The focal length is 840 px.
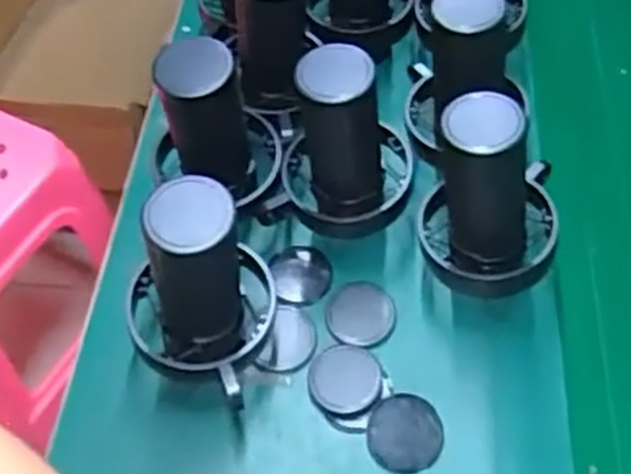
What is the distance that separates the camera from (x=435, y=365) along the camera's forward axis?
621mm

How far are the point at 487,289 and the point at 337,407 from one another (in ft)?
0.433

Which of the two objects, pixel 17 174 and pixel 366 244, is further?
pixel 17 174

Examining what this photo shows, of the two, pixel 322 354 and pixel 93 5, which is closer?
pixel 322 354

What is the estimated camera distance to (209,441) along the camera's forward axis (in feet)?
1.916

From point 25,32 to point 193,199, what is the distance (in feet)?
4.869

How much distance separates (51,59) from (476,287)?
4.762 ft

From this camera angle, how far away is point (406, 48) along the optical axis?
78.4 centimetres

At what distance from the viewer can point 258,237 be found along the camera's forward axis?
0.657 metres

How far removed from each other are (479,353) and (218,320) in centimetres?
19.4

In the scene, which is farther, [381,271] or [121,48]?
[121,48]

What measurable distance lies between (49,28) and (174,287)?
139.0cm

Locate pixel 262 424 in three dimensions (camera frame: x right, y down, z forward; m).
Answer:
(-0.036, 0.126, 0.587)

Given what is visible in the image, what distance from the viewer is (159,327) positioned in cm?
58.9

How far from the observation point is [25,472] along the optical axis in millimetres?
345

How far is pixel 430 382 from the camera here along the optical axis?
0.612 meters

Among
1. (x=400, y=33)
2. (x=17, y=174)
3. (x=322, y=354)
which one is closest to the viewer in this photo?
(x=322, y=354)

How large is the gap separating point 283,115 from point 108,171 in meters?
0.706

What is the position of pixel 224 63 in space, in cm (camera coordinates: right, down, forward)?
(-6.2, -11.8, 56.1)

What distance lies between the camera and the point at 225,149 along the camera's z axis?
597mm

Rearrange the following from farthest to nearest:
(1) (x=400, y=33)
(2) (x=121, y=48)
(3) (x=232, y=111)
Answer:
1. (2) (x=121, y=48)
2. (1) (x=400, y=33)
3. (3) (x=232, y=111)

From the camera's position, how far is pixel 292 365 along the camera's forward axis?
61.3 centimetres

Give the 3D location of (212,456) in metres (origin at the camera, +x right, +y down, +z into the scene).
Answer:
(-0.068, 0.144, 0.580)
